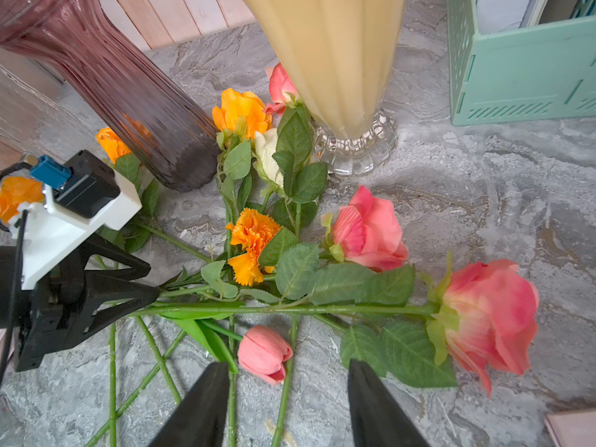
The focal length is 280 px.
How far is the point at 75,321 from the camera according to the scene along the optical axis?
0.676ft

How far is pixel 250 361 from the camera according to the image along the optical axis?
9.12 inches

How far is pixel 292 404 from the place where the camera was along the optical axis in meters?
0.238

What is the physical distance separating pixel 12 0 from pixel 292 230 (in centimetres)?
29.3

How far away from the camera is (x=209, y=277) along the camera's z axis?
26.1 cm

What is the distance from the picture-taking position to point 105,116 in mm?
268

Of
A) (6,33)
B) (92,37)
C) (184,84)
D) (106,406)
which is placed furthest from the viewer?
(184,84)

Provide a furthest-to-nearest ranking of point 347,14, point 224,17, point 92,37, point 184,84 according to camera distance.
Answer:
point 224,17, point 184,84, point 92,37, point 347,14

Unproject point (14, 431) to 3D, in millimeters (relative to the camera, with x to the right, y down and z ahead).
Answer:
(-329, 225, 312)

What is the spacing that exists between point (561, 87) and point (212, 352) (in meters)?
0.370

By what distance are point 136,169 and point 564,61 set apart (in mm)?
459

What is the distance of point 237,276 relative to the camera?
0.246 m

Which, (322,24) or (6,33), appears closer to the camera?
(322,24)

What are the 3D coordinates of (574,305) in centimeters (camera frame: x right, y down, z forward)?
(20.1, 5.5, 20.7)

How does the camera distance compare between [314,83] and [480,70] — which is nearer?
[314,83]

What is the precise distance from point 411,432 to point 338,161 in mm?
258

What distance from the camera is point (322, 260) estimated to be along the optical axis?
236 mm

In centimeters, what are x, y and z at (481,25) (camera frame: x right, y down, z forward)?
(16.4, -16.6, 24.8)

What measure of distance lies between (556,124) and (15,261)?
44.8 cm

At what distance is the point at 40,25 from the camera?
18.7 cm

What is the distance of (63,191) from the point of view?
174 millimetres

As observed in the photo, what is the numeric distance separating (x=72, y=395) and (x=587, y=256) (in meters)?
0.510

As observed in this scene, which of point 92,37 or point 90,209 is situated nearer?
point 90,209
